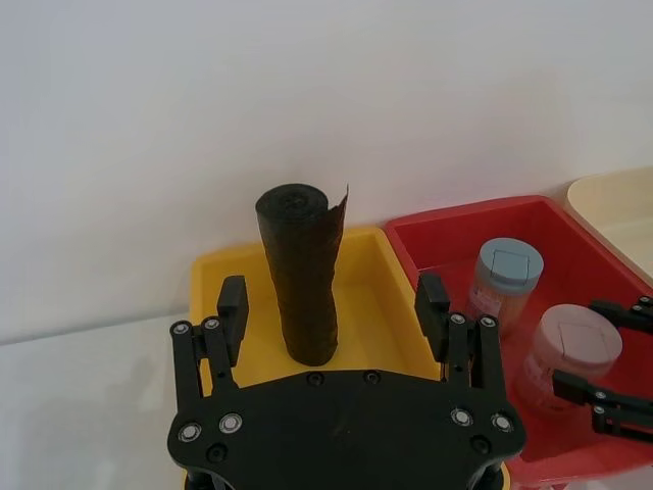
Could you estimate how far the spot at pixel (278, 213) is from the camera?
25.7 centimetres.
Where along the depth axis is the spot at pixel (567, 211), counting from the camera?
42.0 centimetres.
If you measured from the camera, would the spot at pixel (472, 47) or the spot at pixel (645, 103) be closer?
The spot at pixel (472, 47).
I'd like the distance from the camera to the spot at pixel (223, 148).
31.7 centimetres.
